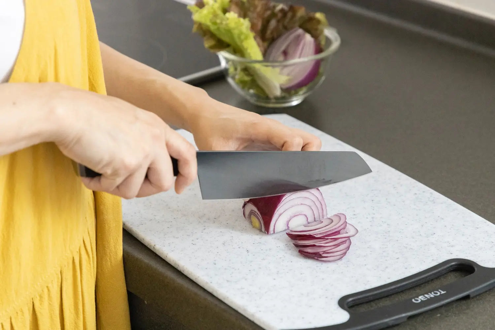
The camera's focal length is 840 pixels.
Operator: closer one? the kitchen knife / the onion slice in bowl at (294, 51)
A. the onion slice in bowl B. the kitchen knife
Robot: B
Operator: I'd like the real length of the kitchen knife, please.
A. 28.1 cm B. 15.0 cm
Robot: A
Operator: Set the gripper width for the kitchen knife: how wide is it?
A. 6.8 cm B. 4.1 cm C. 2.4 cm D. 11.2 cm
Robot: B
